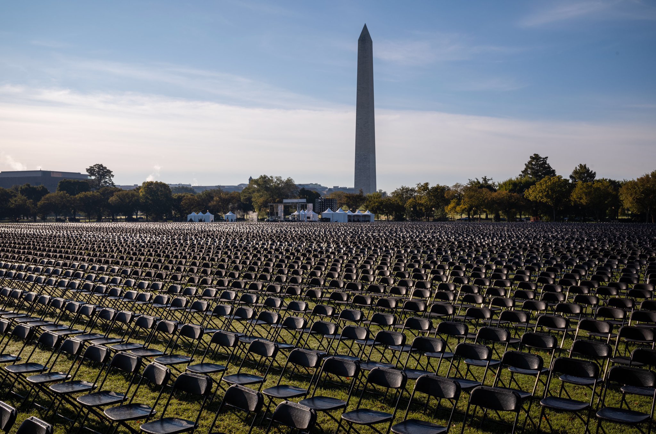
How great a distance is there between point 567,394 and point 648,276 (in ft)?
25.7

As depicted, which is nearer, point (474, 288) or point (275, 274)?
point (474, 288)

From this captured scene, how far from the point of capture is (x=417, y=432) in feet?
13.4

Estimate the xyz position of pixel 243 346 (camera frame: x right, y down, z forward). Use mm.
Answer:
(-1208, 1844, 7062)

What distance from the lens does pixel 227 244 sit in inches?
903

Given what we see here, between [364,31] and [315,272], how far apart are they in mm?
73221

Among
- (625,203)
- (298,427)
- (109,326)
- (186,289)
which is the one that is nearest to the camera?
(298,427)

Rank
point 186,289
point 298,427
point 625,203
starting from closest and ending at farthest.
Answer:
point 298,427 < point 186,289 < point 625,203

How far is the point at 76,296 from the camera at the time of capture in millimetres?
10742

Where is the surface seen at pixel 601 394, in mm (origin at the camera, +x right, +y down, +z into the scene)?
(2874, 1858, 5199)

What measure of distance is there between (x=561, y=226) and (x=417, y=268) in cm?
4071

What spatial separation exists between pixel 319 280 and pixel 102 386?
5.83 m

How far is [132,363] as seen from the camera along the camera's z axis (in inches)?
189

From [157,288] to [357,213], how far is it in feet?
194

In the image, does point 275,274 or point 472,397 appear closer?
point 472,397

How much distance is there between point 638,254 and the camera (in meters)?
16.3

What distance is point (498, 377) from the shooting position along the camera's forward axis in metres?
5.01

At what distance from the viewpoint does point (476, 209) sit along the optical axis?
249 ft

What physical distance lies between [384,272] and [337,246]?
855 cm

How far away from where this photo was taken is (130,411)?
442cm

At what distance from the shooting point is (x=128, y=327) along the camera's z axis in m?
7.27

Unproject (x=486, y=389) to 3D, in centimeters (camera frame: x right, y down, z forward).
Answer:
(133, 145, 417)
